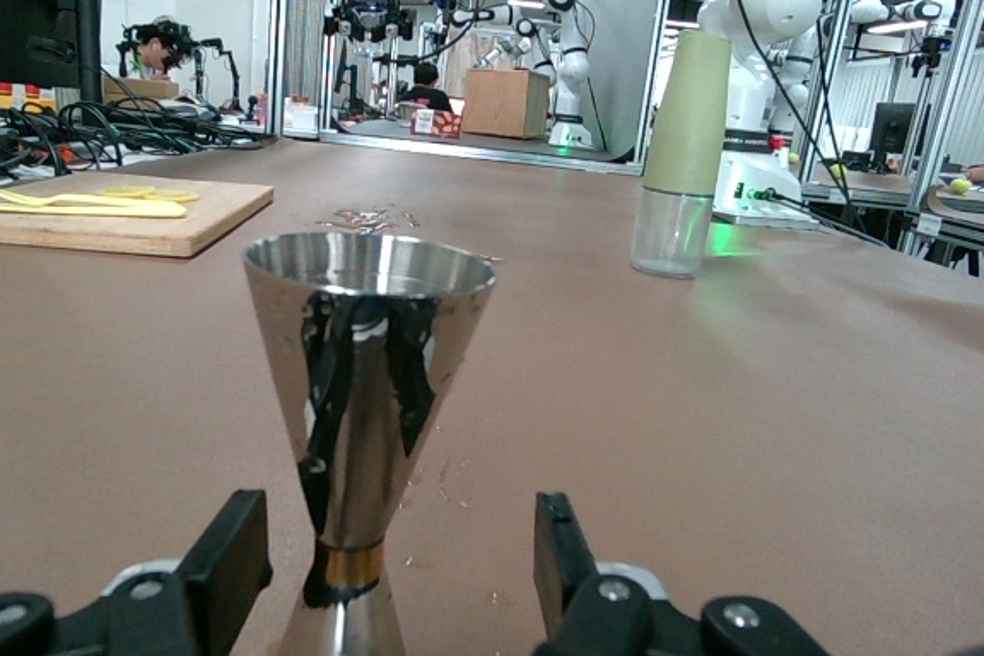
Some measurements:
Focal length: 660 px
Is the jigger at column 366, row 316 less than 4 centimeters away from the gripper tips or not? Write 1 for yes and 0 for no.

0

